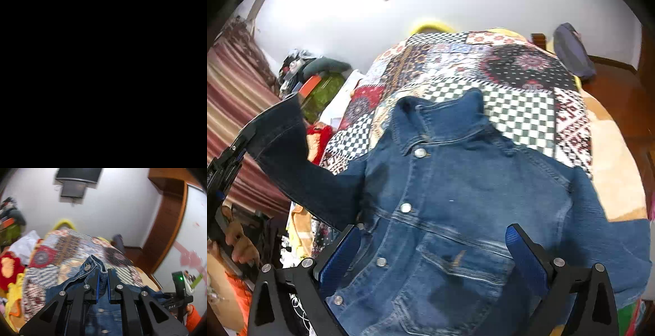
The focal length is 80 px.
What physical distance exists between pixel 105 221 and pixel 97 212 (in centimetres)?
24.0

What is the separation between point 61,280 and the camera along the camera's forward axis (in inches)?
13.81

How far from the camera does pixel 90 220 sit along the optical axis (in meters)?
1.40

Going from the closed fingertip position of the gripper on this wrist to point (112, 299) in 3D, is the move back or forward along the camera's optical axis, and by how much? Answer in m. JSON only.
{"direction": "back", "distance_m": 0.067}

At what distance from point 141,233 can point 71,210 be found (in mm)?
1822

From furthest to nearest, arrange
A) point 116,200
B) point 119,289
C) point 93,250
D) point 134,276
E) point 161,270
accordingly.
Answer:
point 116,200, point 161,270, point 93,250, point 134,276, point 119,289

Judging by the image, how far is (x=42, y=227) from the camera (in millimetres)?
1097

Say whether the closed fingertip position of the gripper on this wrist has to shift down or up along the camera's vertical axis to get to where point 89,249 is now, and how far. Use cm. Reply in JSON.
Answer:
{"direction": "up", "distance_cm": 4.8}

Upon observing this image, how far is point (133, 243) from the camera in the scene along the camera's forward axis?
7.038 feet

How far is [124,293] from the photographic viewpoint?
65 mm

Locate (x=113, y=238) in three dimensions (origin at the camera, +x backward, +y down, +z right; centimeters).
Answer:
(-171.4, -28.6, 20.5)

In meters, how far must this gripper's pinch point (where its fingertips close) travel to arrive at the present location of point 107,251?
0.54

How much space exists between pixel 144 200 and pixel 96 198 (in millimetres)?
1152

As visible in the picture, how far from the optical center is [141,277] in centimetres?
49.6

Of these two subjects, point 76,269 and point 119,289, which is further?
point 76,269

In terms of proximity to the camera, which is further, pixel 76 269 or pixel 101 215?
pixel 101 215

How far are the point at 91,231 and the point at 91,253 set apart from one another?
1.08 metres

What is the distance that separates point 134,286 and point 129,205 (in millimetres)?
1603

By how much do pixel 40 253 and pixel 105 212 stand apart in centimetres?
132.2

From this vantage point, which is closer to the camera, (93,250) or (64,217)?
(93,250)

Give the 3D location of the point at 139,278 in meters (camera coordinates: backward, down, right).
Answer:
(-0.480, 0.186, 0.243)

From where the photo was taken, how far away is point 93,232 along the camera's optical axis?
156.3 cm

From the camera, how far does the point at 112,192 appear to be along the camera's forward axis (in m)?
1.17

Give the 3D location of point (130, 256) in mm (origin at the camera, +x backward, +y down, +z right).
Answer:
(-1858, 133, 663)

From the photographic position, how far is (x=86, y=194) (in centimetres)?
107.4

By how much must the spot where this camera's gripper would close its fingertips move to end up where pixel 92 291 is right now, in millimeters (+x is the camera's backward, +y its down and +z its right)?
(59, 5, -10)

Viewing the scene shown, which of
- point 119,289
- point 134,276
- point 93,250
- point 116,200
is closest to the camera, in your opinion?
point 119,289
